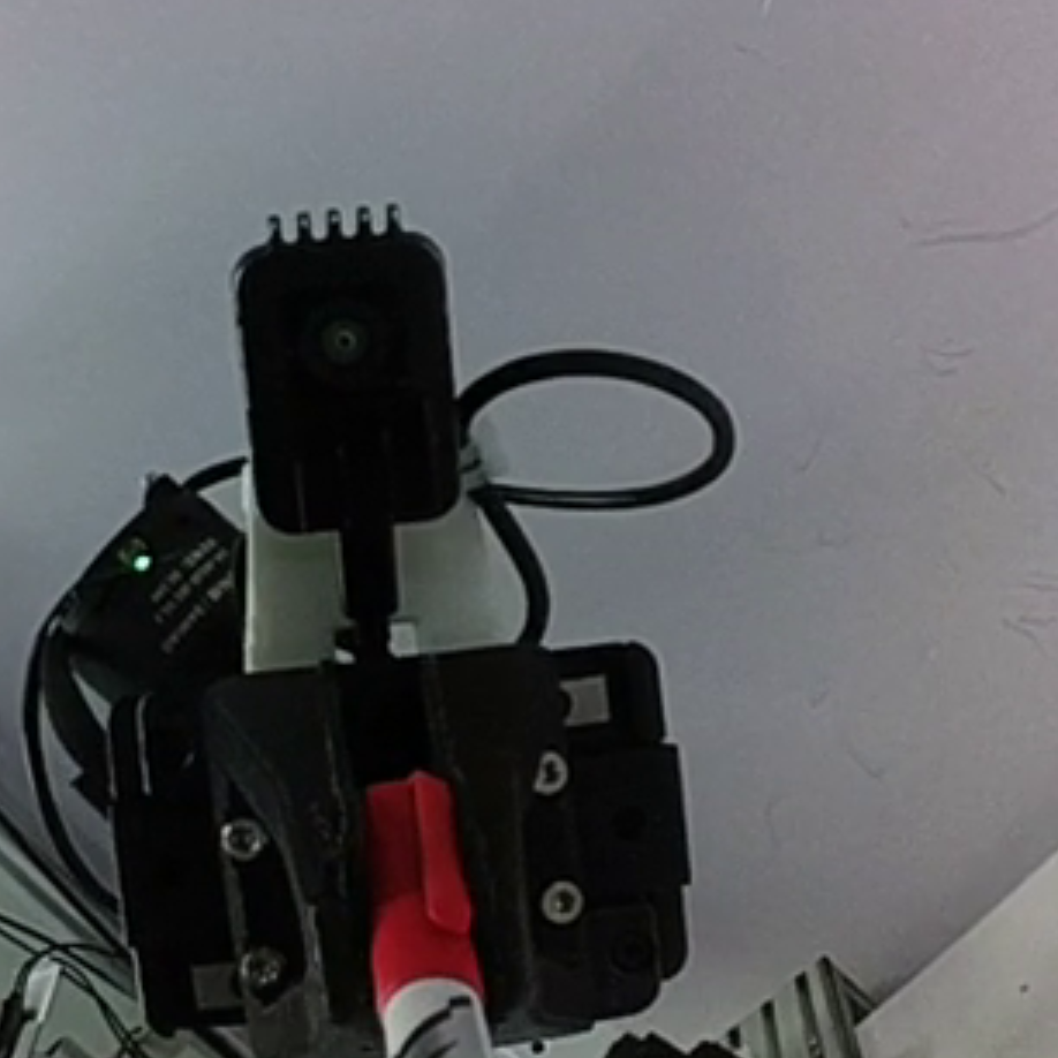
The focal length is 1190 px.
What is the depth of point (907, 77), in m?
0.566
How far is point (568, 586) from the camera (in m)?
0.649
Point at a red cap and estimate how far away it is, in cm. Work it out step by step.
Location: (420, 893)
Edge pixels: (373, 895), (466, 882)
Size in the image = √((466 − 373)² + (895 − 882)²) = 94 px
Physical size ≈ 1.0 cm
Depth = focal length × physical size / size in the image = 1190 × 1.0 / 94 = 12.7 cm
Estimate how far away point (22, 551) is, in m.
0.687
